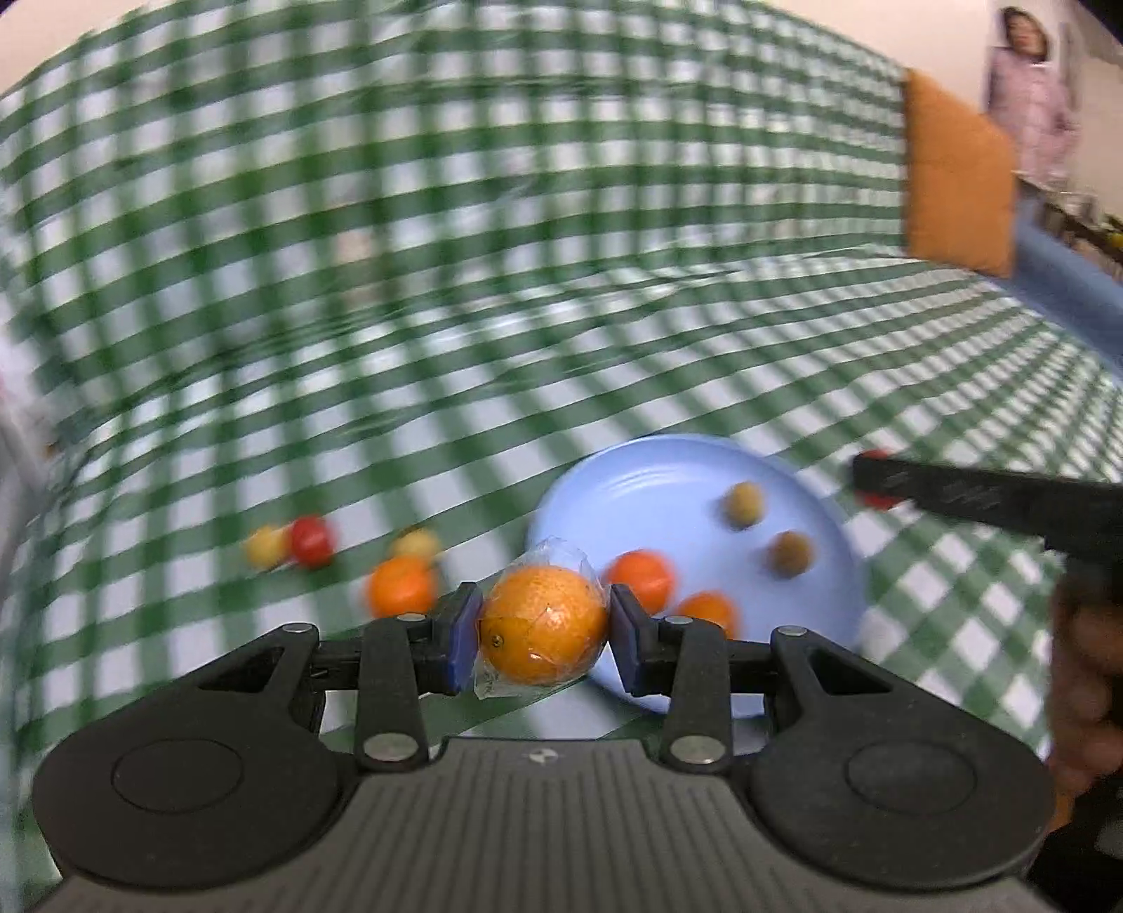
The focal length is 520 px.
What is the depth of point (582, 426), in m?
0.398
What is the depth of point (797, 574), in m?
0.294
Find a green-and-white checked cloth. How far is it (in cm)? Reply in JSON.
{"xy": [364, 264], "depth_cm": 47.3}
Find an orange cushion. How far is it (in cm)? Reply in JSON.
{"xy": [949, 211], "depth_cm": 74.1}
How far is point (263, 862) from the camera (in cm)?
3.6
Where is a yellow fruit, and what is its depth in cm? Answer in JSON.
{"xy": [544, 619], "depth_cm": 12.5}
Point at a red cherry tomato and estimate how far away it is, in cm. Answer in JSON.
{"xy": [309, 537], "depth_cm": 29.1}
